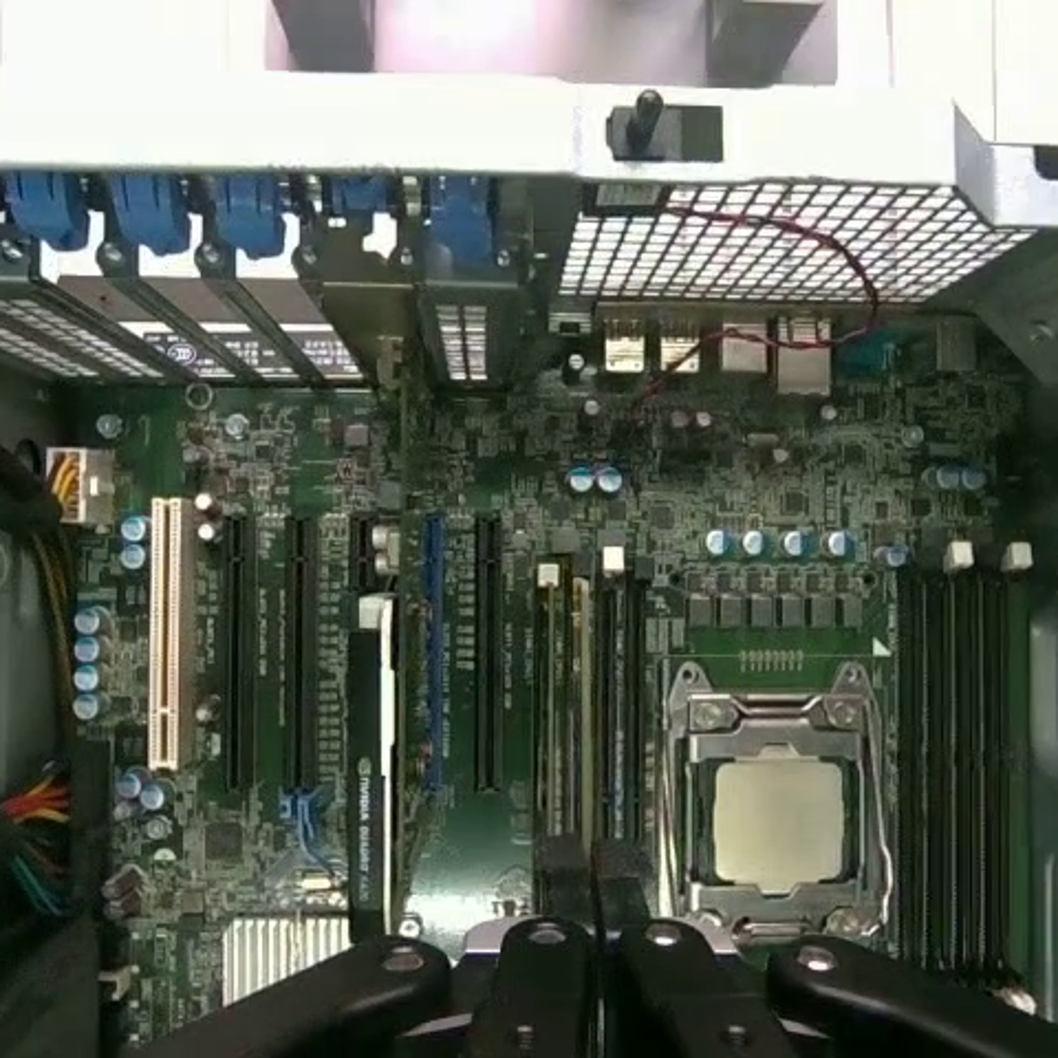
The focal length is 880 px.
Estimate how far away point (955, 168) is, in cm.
14.8
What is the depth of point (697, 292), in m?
0.256
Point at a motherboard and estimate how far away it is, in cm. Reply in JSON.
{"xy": [411, 633], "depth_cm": 22.8}
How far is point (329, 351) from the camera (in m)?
0.253
